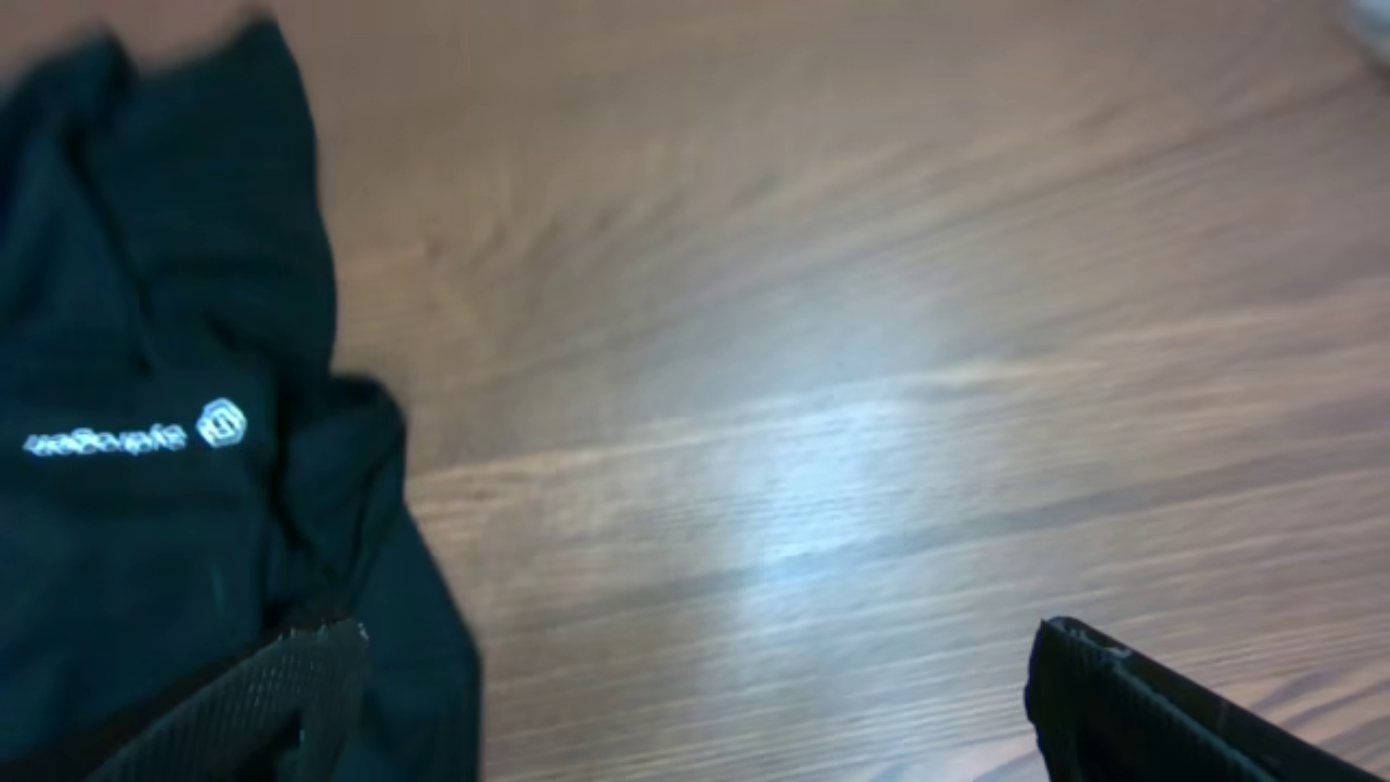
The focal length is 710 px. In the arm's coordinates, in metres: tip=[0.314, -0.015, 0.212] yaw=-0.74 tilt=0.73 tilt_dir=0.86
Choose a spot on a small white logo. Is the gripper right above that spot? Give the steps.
Small white logo: pixel (218, 422)
Spot straight below the gripper: (708, 606)
Gap right in the picture ≈ -0.206 m
Gap up in the picture ≈ 0.073 m
Picture right, in the arm's axes = (cos(yaw), sin(yaw)) = (cos(-0.74), sin(-0.74)) = (0.738, -0.674)
Picture up, in the arm's axes = (-sin(yaw), cos(yaw)) = (0.674, 0.738)
Move = gap right × picture right + gap up × picture up = -0.206 × (0.738, -0.674) + 0.073 × (0.674, 0.738) = (-0.103, 0.193) m
New position = tip + move = (0.314, -0.015) + (-0.103, 0.193) = (0.211, 0.178) m
Length of the move = √((-0.103)² + 0.193²) = 0.219 m
Lined up (within 0.02 m)? 0.219 ≥ 0.02, so no
